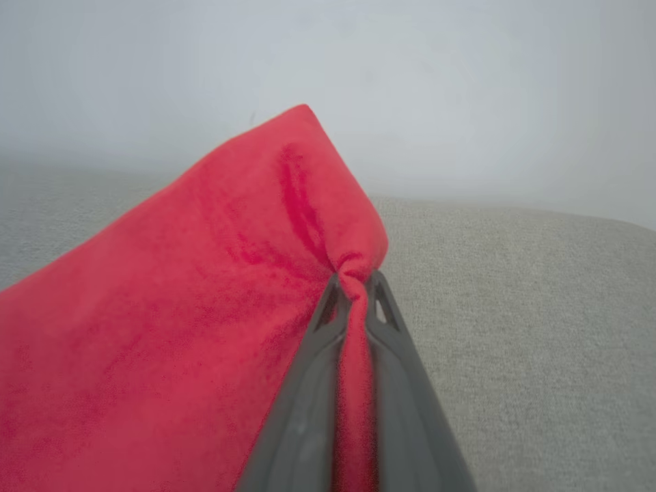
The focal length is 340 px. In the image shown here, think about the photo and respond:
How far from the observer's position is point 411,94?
382 millimetres

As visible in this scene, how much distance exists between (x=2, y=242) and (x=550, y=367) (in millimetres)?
386

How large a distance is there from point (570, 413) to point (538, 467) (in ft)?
0.125

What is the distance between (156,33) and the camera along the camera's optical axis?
398mm

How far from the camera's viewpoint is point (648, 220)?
0.412m

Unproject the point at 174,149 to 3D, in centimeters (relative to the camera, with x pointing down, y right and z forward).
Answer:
(-12.9, -20.5, 49.0)

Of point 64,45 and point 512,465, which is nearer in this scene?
point 512,465

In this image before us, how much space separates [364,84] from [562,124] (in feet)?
0.761

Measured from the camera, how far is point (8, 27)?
0.424m

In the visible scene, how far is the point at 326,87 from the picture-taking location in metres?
0.397

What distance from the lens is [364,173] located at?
0.456 meters

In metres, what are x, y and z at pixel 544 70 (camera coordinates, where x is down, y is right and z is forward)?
(-0.186, 0.228, 0.336)

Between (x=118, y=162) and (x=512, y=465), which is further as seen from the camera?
(x=118, y=162)

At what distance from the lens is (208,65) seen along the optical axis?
0.408m

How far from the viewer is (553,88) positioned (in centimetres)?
34.5

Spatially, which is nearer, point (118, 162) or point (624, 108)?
point (624, 108)

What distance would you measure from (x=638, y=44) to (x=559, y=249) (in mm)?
240

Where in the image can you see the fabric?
[171, 327]
